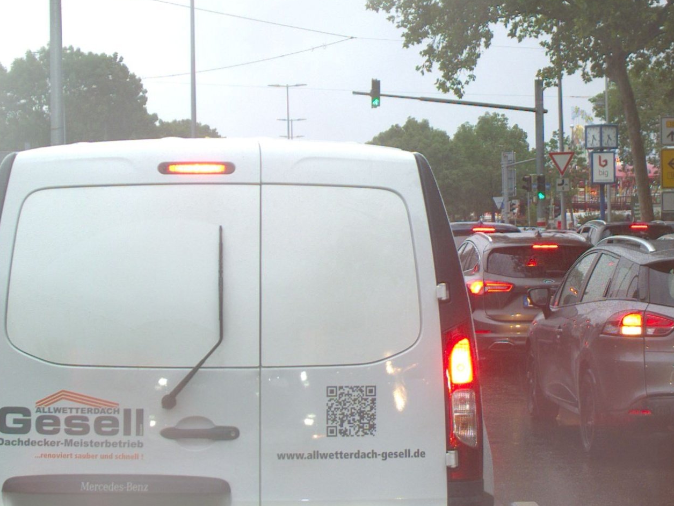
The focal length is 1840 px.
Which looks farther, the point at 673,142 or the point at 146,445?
the point at 673,142

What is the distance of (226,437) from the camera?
5477 mm

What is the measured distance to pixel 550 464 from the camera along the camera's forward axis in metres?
5.53

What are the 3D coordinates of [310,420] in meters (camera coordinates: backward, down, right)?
(-5.47, 0.50, -0.08)

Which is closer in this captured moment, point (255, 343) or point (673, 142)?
point (255, 343)

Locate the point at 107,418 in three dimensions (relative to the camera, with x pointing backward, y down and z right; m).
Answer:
(-5.47, 0.49, -0.68)

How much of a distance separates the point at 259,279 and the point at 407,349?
0.49 metres

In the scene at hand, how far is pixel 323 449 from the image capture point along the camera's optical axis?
5.49 m

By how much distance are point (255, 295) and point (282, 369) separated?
0.23 m

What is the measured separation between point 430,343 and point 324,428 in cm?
41

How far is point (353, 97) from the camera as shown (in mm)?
5499

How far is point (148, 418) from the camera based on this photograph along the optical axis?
5.49 metres

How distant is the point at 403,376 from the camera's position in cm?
551

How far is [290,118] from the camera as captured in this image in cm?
556

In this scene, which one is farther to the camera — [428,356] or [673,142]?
[673,142]

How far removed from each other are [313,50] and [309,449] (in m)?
1.18

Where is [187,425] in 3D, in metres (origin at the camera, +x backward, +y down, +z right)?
(-5.45, 0.51, -0.44)

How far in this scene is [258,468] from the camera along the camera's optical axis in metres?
5.46

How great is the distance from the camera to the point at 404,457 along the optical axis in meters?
5.50

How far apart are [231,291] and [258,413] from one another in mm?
370

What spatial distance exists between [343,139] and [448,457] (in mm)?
1003
